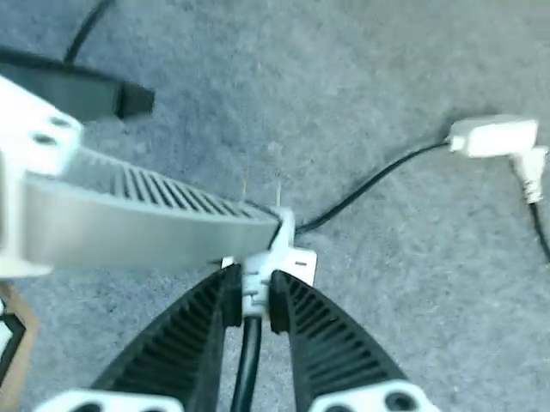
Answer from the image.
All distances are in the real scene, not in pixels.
- I'm wondering how far point column 368, row 46 is from point column 503, row 222. Tell me briefly.
- ~17.9 cm
- I'm wondering how far point column 218, row 122 is from point column 258, row 268. Tell me briefly.
- ~18.2 cm
- I'm wondering how far point column 395, row 36 is from point column 433, row 396. Tell me briefly.
- ~28.4 cm
- Point column 503, row 222 nearer to the lens than point column 258, row 268?
- No.
- Find which of point column 218, row 122 and point column 395, row 36 lies farther from the camera. Tell me briefly.
- Farther: point column 395, row 36
